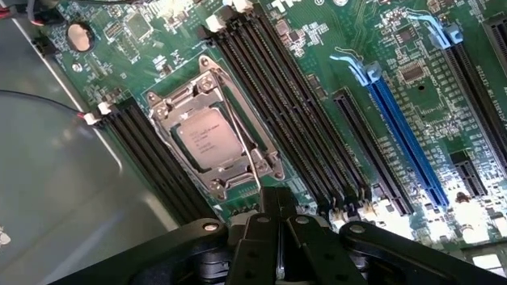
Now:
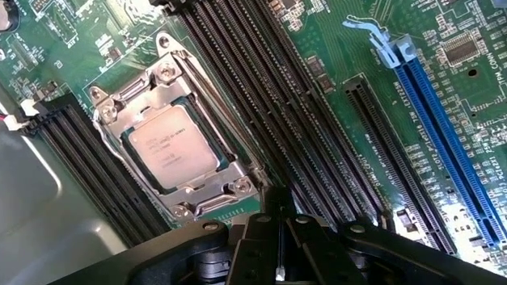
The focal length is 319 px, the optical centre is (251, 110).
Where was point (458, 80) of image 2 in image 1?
[412, 92]
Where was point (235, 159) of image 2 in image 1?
[256, 147]
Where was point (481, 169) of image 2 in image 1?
[430, 154]
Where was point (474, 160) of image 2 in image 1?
[425, 148]
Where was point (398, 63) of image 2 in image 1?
[367, 83]
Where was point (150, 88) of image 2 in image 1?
[194, 95]
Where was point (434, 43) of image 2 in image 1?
[395, 67]
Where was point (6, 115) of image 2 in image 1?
[83, 112]
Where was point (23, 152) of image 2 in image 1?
[94, 140]
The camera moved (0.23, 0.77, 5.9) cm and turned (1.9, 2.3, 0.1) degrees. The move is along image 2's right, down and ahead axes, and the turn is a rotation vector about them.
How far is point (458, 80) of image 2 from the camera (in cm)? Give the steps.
In image 1: (412, 92)
Lens distortion: small
Corrected for the turn = (412, 92) rotated by (-1.9, -2.3, -0.1) degrees = (396, 103)
Parallax in x = 396 - 458 = -62 px
Pixels from centre = 396 - 251 = 145 px
Depth = (focal length · move right - pixels from centre · move ahead) / parallax = (319 · 0.23 - 145 · 5.9) / (-62) = (73.37 - 855.5) / (-62) = -782.13 / (-62) = 12.6 cm
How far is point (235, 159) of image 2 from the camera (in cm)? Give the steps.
In image 1: (256, 147)
Lens distortion: small
Corrected for the turn = (256, 147) rotated by (-1.9, -2.3, -0.1) degrees = (243, 158)
Parallax in x = 243 - 235 = 8 px, too small to triangulate
Depth ≈ 16.0 cm
